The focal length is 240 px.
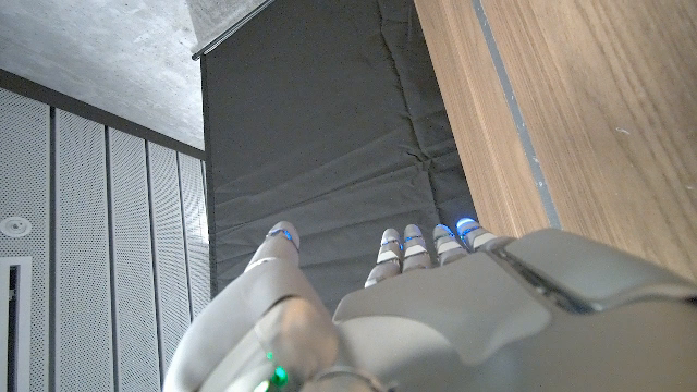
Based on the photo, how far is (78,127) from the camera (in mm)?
1181

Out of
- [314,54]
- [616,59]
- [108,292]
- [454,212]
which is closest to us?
[616,59]

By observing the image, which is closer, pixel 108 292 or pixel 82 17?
pixel 82 17

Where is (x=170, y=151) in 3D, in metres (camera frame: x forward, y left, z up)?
(1.618, 1.201, 0.346)

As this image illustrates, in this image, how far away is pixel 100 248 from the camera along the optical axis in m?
1.151

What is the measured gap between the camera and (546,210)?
0.790 ft

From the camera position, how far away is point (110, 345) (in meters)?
1.106

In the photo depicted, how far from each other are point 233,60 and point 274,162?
0.489 meters

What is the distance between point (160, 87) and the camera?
4.054 ft

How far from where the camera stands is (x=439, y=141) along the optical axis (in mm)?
603

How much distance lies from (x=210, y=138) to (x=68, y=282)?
0.844 m

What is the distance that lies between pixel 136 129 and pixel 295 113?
4.175 feet

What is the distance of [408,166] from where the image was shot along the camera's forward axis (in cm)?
62.8

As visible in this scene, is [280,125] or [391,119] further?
[280,125]

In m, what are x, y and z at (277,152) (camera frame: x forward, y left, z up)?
(0.814, 0.245, 0.171)

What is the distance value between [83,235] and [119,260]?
0.177 m

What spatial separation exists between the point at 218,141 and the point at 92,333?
975 mm

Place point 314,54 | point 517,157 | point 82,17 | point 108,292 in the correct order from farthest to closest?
1. point 108,292
2. point 82,17
3. point 314,54
4. point 517,157

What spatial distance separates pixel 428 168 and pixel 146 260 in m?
1.545

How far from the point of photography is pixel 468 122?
407 mm

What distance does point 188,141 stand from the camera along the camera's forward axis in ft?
5.533

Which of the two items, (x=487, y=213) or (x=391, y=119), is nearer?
(x=487, y=213)

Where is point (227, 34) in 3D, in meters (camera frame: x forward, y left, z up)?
(1.012, 0.514, 0.670)
